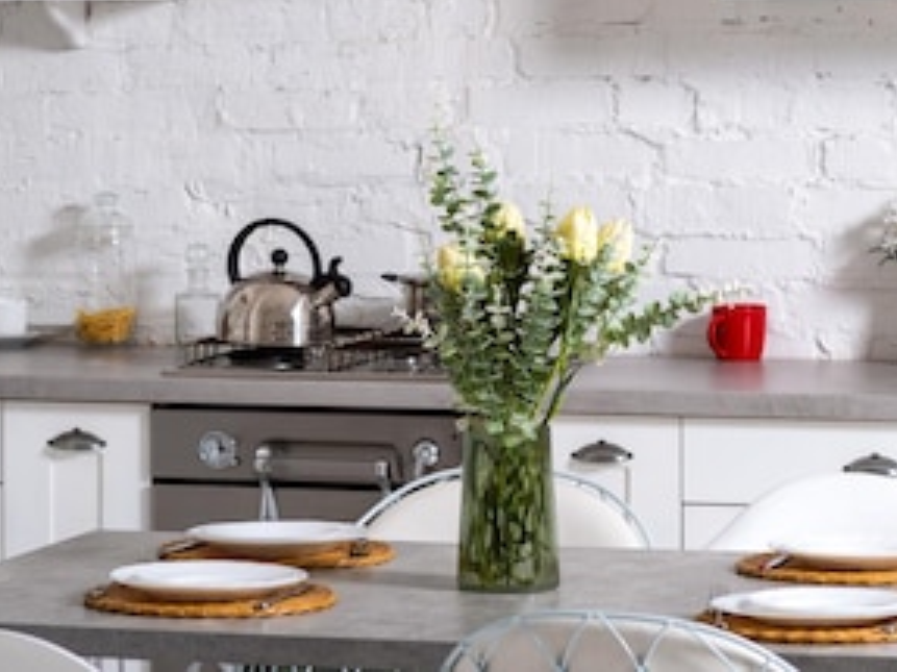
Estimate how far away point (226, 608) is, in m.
3.58
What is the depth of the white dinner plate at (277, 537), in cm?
390.0
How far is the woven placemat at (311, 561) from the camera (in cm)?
389.1
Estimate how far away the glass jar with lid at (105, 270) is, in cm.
587.5
